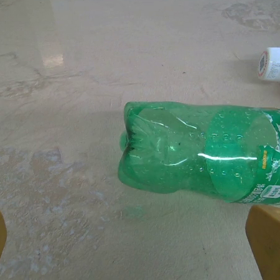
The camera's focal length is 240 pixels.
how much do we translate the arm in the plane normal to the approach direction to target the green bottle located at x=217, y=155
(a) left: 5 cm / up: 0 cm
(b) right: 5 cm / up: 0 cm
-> (b) right: 5 cm / up: 0 cm
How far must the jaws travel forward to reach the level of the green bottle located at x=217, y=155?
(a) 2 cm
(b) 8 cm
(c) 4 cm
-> (c) 4 cm
